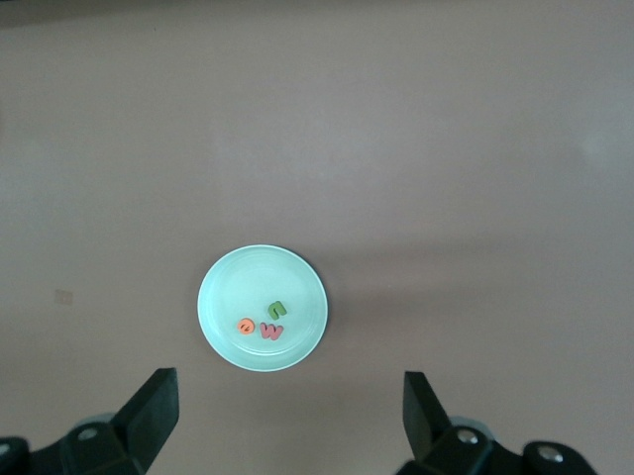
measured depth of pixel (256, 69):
0.56 m
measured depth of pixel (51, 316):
0.63 m
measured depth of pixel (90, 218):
0.60 m
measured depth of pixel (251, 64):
0.56 m
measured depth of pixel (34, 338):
0.63 m
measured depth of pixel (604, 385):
0.59 m
